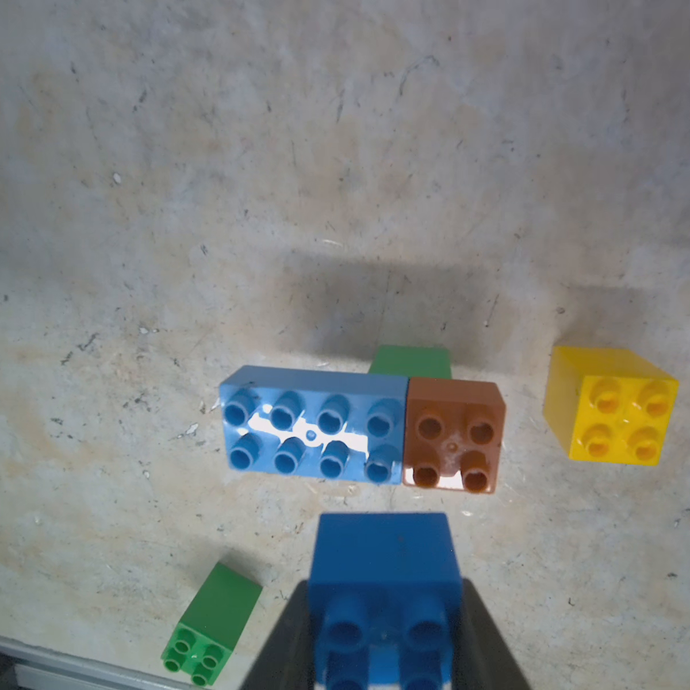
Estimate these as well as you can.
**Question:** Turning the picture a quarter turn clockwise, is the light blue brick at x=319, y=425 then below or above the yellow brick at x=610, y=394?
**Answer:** Above

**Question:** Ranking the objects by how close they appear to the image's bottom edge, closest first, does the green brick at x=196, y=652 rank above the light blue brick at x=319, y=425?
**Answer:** Yes

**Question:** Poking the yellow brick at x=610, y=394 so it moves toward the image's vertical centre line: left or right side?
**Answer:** Right

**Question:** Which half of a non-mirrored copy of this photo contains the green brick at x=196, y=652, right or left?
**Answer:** Left

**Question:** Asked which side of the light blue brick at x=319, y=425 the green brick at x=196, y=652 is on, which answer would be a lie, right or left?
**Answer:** Right

